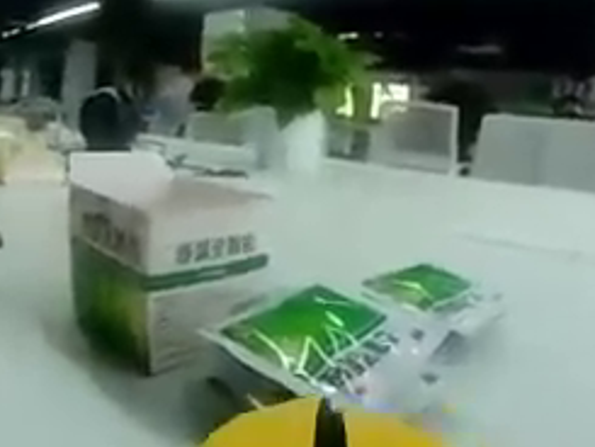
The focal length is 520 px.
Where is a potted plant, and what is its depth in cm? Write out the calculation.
Location: (290, 69)
Edge pixels: (213, 55), (325, 114)
Apparent span = sqrt((325 - 213)**2 + (114 - 55)**2) = 127 px
Actual span ~ 25.5 cm
Depth = focal length * actual span / apparent span = 520 * 25.5 / 127 = 104.4 cm
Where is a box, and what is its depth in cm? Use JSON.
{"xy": [171, 251], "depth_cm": 20.5}
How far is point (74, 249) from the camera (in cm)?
23.9
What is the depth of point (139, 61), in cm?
493.0
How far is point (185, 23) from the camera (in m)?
4.98
